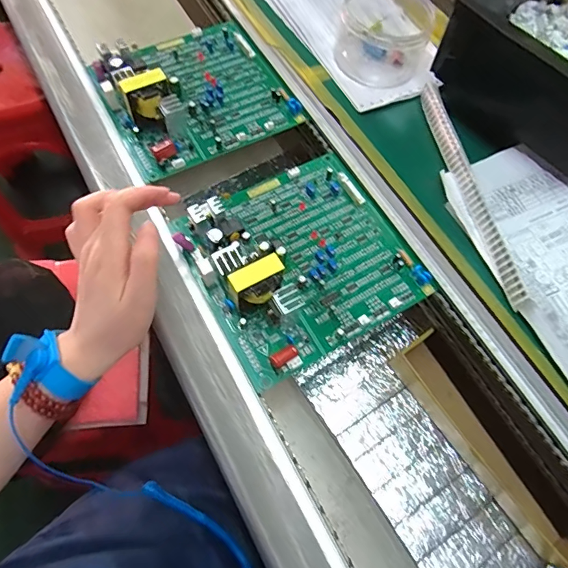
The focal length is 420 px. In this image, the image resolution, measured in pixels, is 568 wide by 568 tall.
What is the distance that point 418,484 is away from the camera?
401mm

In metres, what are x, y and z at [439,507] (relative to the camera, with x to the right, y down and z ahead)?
(0.146, 0.210, 0.394)

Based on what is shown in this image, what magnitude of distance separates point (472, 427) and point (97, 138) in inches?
18.57

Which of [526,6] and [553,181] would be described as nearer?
[553,181]

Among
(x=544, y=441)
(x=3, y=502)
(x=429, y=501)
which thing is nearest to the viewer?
(x=544, y=441)

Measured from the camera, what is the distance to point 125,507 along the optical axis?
427 mm

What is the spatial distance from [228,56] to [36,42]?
20.8 cm

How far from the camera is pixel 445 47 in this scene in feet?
1.334

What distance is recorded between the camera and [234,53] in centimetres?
48.3

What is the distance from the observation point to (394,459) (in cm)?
41.0

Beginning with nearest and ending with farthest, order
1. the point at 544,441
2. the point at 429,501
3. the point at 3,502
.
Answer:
the point at 544,441 → the point at 429,501 → the point at 3,502

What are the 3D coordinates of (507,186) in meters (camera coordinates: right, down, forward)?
(0.217, -0.095, 0.408)

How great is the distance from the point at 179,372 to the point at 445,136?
0.340 metres

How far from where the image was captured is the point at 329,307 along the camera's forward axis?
368 millimetres

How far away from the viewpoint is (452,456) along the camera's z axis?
1.356 feet

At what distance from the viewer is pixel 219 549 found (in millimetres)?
440

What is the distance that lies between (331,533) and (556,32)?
1.773 feet

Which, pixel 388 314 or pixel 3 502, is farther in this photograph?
pixel 3 502

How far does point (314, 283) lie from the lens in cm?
37.6

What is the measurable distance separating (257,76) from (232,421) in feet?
1.223

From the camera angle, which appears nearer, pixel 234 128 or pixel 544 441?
pixel 544 441

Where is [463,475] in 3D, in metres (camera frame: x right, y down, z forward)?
(0.174, 0.186, 0.407)

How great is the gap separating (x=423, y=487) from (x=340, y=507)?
8.2cm
